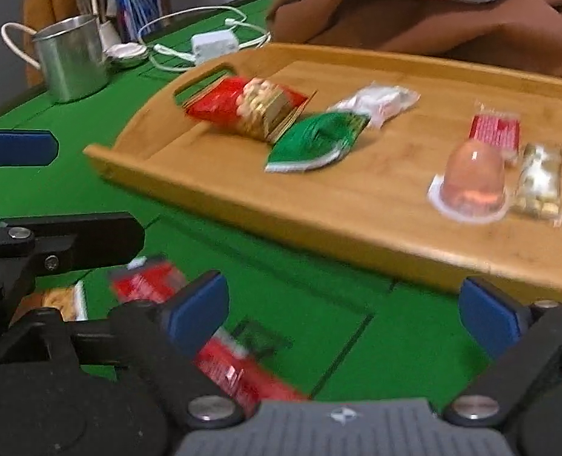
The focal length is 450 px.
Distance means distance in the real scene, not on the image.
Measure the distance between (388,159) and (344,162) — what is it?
30 mm

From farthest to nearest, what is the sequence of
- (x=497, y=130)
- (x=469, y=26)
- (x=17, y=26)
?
(x=17, y=26) > (x=469, y=26) > (x=497, y=130)

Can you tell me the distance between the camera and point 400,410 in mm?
59

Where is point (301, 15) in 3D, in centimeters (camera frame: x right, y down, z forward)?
(1.7, -22.2, 43.8)

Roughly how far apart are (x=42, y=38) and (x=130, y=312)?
50.7 centimetres

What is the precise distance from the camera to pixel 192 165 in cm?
32.4

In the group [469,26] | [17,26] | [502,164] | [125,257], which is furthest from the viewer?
[17,26]

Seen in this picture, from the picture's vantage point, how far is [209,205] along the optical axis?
0.889ft

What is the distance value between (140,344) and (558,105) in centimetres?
37.4

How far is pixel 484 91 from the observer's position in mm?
353

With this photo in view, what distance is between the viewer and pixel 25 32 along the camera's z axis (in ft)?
2.95

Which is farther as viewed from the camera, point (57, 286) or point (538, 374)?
point (57, 286)

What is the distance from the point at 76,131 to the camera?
0.43 meters

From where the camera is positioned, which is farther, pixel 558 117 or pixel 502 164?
pixel 558 117

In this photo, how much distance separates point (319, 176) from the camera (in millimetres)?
289

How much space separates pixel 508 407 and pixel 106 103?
0.51 metres

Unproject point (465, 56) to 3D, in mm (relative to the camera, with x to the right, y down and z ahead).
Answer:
(169, -157, 371)

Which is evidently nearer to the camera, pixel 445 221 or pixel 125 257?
pixel 125 257

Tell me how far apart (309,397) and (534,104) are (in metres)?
0.30

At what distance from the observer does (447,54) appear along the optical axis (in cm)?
38.1

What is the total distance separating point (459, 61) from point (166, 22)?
23.02 inches

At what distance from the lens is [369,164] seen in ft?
0.95

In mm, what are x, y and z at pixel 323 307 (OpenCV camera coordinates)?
(20, 39, 219)
